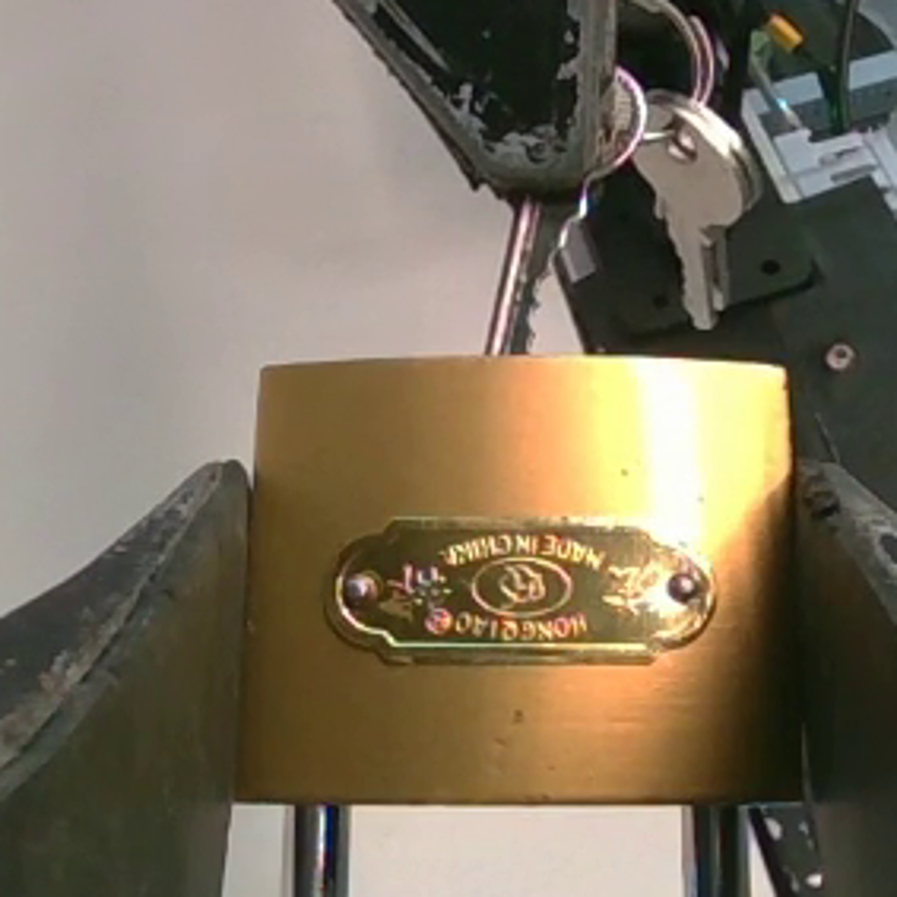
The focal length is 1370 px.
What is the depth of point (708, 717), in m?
0.133
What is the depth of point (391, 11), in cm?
16.0
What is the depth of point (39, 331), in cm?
51.2
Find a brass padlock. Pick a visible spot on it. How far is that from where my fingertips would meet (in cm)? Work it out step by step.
Where the fingertips would meet: at (528, 494), depth ≈ 14.9 cm
Brass padlock: at (521, 641), depth ≈ 13.2 cm
Forward = object depth - fingertip depth = 13.2 - 14.9 = -1.7 cm
Right of the fingertips ≈ -0.1 cm
Down from the fingertips ≈ 1.2 cm
Distance = √(forward² + right² + down²) = √((-1.7)² + (-0.1)² + 1.2²) = 2.1 cm
